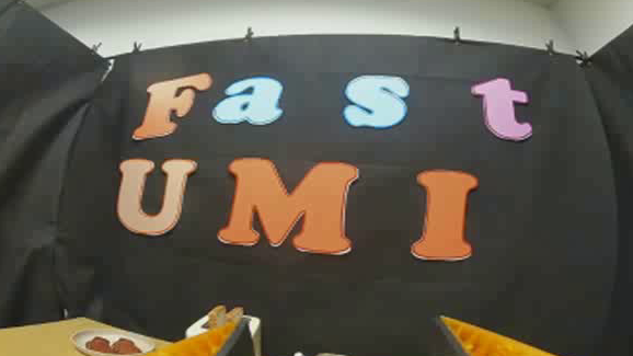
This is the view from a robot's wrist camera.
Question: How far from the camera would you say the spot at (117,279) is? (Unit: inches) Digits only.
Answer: 36.9

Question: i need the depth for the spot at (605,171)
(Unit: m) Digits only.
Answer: 0.800

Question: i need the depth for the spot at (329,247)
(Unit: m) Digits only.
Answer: 0.855

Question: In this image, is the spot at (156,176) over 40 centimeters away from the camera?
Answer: yes

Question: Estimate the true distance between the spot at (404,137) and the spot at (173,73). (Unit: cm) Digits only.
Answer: 80.6

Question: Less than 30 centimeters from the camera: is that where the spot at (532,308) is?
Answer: no

